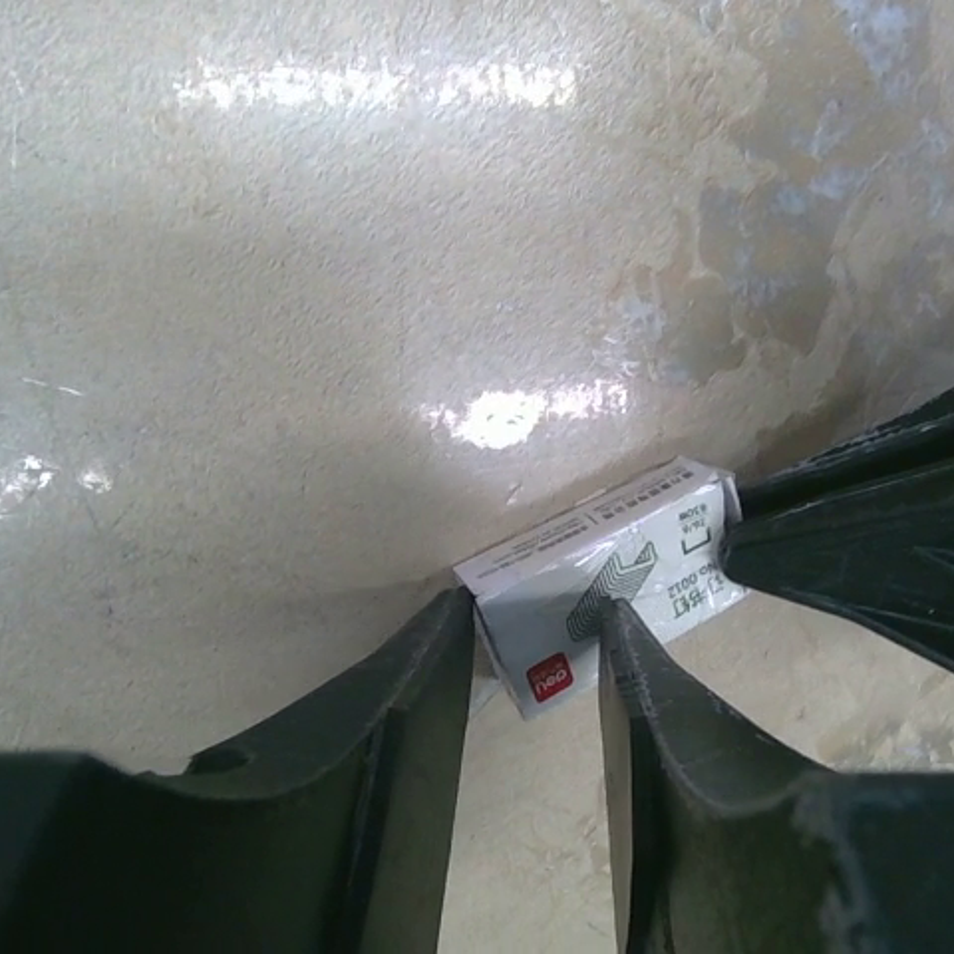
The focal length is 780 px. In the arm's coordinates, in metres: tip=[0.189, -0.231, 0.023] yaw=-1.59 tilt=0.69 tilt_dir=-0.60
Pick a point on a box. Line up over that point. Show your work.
Box: at (640, 541)
Going straight down, the gripper lands at: (534, 611)
Gap right in the image ≈ 0.021 m
Gap up in the image ≈ 0.013 m
Image right, in the arm's axes = (cos(yaw), sin(yaw)) = (cos(-1.59), sin(-1.59)) = (-0.019, -1.000)
Image up, in the arm's axes = (-sin(yaw), cos(yaw)) = (1.000, -0.019)
Move = gap right × image right + gap up × image up = 0.021 × (-0.019, -1.000) + 0.013 × (1.000, -0.019) = (0.013, -0.021) m
Target = tip + move = (0.189, -0.231) + (0.013, -0.021) = (0.202, -0.252) m
Distance to move = √(0.013² + (-0.021)²) = 0.025 m
Lined up to begin with (within 0.02 m)? 0.025 ≥ 0.02, so no
